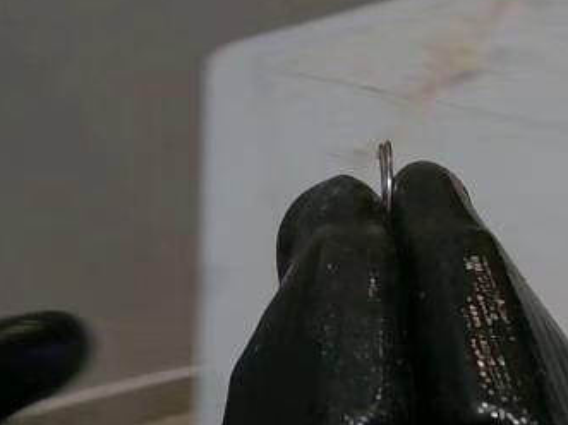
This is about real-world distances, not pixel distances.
distance from the point at (126, 45) to the point at (280, 151) is roughly 597 mm
The distance between the lens and the point at (560, 9) is 355 mm.
For the point at (555, 155) versus the point at (280, 151), the deeper object is the point at (280, 151).
